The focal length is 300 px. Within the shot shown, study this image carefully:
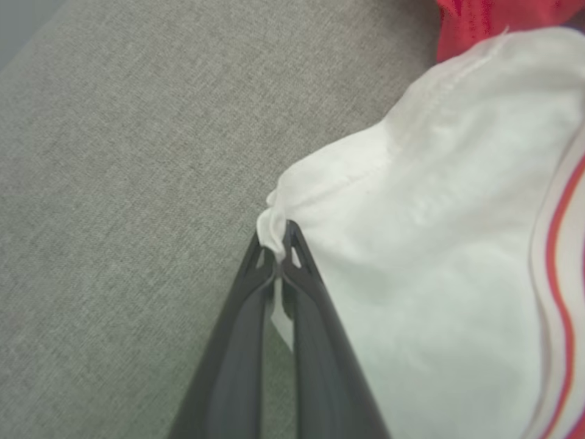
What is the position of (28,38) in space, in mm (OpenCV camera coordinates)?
(-159, -109, 155)

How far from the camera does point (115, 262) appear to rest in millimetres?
120

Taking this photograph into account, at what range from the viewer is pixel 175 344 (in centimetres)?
11.4

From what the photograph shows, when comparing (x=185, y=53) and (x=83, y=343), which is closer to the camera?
(x=83, y=343)

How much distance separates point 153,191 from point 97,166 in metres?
0.032

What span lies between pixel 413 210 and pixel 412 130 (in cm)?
3.3

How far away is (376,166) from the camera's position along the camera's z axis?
4.71 inches

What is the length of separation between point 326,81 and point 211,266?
9.5 cm

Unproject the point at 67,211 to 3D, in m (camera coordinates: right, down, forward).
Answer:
(-0.103, -0.004, 0.126)

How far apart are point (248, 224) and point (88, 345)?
0.083 meters

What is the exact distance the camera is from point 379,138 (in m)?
0.124

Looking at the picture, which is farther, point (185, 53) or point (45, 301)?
point (185, 53)

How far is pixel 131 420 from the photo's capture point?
4.32 inches

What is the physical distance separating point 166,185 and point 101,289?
52 millimetres

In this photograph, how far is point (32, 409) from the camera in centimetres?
11.1

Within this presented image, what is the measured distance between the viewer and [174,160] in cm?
12.8

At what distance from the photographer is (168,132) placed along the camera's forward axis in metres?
0.130

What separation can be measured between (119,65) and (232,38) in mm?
60

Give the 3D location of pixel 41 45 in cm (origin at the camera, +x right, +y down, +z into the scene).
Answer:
(-14.6, -10.2, 15.2)

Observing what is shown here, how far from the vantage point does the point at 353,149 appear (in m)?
0.121

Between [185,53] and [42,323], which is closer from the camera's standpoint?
[42,323]
